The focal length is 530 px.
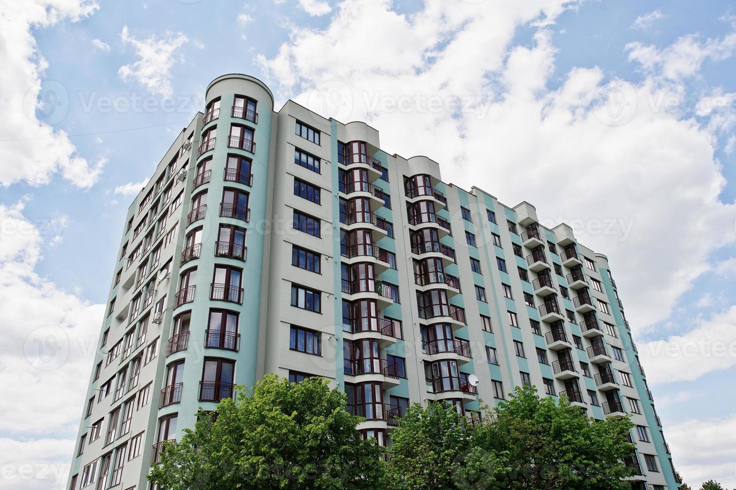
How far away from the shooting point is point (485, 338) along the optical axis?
152 feet

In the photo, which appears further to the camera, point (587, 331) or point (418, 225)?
point (587, 331)

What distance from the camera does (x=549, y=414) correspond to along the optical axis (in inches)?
1247

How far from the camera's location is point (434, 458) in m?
27.0

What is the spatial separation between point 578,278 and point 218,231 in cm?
4501

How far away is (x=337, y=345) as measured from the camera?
3550 cm

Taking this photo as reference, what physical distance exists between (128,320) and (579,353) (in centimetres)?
4391

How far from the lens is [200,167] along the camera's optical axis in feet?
128

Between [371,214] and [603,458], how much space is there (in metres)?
23.7

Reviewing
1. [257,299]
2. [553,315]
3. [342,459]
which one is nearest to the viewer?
[342,459]

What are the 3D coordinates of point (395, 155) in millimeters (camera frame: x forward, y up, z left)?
(51268, 8722, -2652)

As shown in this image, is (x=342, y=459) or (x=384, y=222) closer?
(x=342, y=459)

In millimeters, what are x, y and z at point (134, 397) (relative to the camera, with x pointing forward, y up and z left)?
(35177, -10134, 15536)

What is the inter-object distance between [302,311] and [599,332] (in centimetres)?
3818

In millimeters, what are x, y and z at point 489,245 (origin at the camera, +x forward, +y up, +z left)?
(54501, -24, -12602)

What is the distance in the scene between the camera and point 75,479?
4109 centimetres

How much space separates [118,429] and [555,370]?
3836 cm

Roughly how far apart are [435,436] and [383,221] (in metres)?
21.5

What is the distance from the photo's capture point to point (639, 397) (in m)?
59.1

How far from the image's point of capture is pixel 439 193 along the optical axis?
52.5 metres

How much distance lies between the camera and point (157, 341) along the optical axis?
3406 centimetres

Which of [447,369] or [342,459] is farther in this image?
[447,369]

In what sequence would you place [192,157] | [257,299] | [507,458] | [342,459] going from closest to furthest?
[342,459] → [507,458] → [257,299] → [192,157]
